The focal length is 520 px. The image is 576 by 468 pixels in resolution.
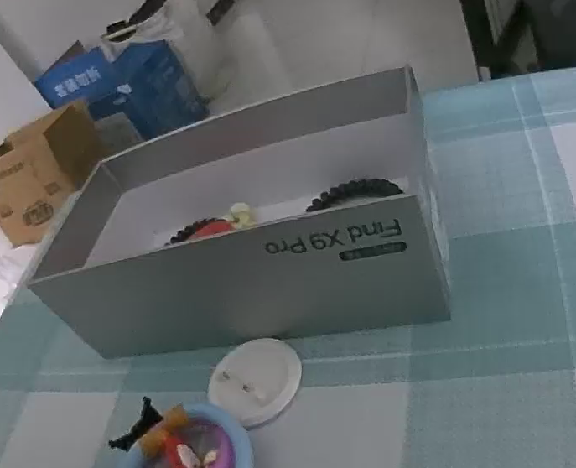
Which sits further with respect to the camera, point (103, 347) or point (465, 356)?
point (103, 347)

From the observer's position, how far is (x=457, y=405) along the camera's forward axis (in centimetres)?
16.5

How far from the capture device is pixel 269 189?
0.286 metres

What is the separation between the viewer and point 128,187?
11.86 inches

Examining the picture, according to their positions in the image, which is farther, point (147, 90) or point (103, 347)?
point (147, 90)

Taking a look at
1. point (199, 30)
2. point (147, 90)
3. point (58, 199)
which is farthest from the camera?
point (199, 30)

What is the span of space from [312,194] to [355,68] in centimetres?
118.4

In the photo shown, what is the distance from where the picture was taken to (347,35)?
1.569 meters

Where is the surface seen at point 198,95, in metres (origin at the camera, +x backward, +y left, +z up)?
(-1.466, 0.257, 0.413)

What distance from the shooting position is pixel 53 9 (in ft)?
4.467

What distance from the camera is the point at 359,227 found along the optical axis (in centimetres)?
16.8

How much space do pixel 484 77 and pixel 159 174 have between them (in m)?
0.894

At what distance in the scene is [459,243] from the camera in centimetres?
21.9

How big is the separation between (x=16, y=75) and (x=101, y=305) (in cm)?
123.8

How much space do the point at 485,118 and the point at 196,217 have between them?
7.06 inches

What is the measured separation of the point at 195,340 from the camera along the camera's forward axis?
0.762 ft

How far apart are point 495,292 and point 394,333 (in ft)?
0.145

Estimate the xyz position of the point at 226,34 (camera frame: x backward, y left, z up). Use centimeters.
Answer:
(-206.2, 24.9, 84.9)

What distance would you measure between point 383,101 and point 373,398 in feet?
0.448

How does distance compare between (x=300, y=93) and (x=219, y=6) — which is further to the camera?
(x=219, y=6)

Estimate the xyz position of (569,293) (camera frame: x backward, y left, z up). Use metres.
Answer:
(-0.178, -0.109, -0.019)

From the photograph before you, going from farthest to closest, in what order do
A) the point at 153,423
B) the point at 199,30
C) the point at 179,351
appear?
the point at 199,30 > the point at 179,351 > the point at 153,423

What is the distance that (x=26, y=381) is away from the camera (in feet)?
0.906
